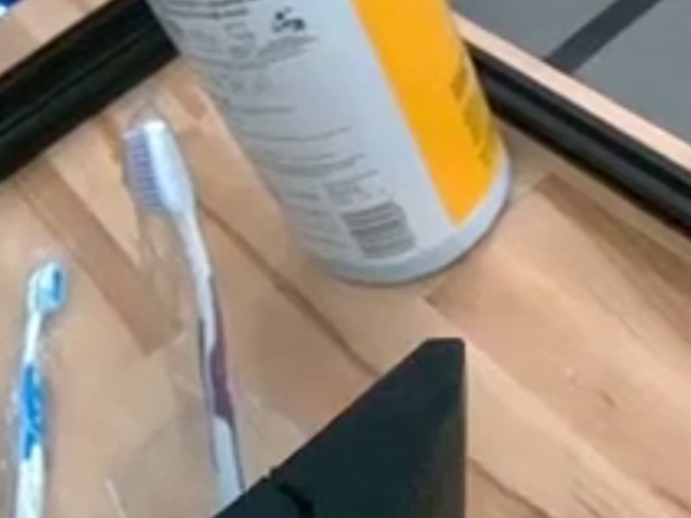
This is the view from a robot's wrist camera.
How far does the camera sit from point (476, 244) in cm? The camera is separated from point (476, 244) by 49.2 cm.
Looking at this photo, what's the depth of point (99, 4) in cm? Point (99, 4) appears at a camera distance of 76.2 cm.
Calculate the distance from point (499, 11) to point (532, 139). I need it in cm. Point (499, 11) and point (532, 139) are 152.1 cm apart.
